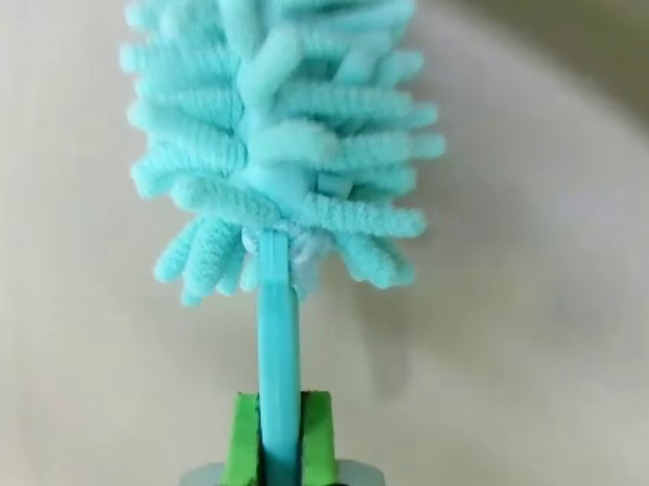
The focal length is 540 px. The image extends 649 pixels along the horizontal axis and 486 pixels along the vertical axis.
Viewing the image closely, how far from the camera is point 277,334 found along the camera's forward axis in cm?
11.7

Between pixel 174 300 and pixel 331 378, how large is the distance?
0.258 ft

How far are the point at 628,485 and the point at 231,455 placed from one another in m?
0.206

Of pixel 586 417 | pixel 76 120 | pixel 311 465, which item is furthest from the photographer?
pixel 76 120

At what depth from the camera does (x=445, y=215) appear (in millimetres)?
209

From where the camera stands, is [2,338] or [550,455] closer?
[550,455]

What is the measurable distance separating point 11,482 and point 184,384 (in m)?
0.161

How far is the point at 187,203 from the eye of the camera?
110 millimetres

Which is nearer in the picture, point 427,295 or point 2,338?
point 427,295

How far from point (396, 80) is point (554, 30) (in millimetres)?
117

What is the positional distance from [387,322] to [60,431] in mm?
191

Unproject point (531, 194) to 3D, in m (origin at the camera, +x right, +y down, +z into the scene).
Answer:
(0.082, -0.020, 0.202)

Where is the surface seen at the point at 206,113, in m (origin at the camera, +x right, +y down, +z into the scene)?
(-0.025, -0.028, 0.112)

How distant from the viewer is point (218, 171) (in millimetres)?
112

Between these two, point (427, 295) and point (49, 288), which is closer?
point (427, 295)

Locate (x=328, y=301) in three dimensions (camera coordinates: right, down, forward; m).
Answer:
(0.002, 0.024, 0.222)

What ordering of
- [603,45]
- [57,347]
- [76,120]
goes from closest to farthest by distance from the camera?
[603,45] < [76,120] < [57,347]

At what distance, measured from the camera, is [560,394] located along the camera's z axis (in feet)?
0.691

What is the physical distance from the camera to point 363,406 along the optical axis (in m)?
0.226

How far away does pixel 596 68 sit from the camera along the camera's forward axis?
190 mm

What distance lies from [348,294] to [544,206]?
0.088 metres

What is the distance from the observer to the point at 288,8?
0.353ft

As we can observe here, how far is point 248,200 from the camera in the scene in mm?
110
